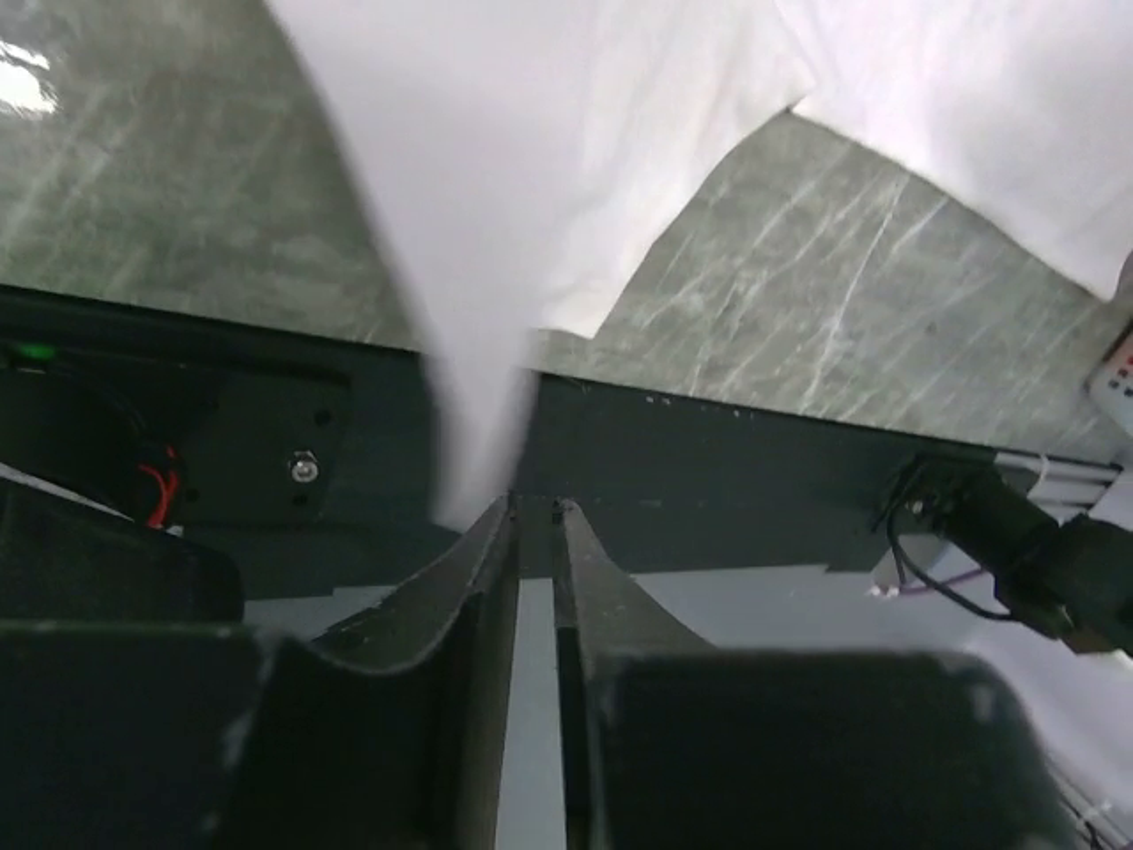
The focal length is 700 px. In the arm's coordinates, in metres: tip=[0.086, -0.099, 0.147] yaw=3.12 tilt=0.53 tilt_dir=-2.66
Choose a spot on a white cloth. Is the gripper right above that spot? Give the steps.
White cloth: at (1001, 101)
Going straight down, the gripper lands at: (371, 270)
Offset right in the image: about 0.317 m
Offset up in the image: about 0.033 m
Image right, in the arm's axes = (cos(yaw), sin(yaw)) = (cos(3.12), sin(3.12)) = (-1.000, 0.022)
Image up, in the arm's axes = (-sin(yaw), cos(yaw)) = (-0.022, -1.000)
Move = offset right * image right + offset up * image up = 0.317 * (-1.000, 0.022) + 0.033 * (-0.022, -1.000) = (-0.318, -0.026) m
Goal = tip + move = (0.086, -0.099) + (-0.318, -0.026) = (-0.232, -0.125) m
Length of the move = sqrt((-0.318)^2 + (-0.026)^2) = 0.319 m
Lined up (within 0.02 m)? 0.319 >= 0.02, so no
